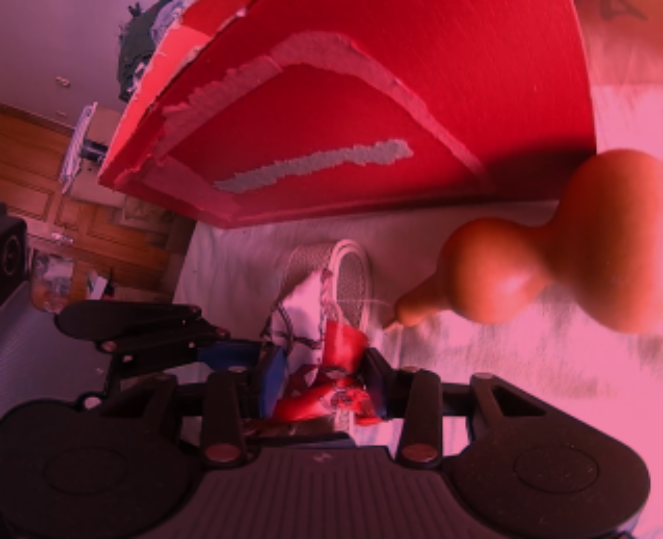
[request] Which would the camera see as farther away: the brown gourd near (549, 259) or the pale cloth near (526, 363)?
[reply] The farther one is the pale cloth.
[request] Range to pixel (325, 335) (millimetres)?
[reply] I'd estimate 125 millimeters.
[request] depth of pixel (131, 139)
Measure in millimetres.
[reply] Close to 129 millimeters.
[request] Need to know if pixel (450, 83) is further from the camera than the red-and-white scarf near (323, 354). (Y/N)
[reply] N
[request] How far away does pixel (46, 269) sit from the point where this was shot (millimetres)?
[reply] Somewhere near 1849 millimeters.
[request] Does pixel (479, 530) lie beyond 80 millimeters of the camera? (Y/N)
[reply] N
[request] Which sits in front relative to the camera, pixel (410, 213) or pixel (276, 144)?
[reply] Pixel (276, 144) is closer.
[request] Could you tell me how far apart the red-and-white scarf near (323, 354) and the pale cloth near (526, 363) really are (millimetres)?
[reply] Approximately 83 millimeters.
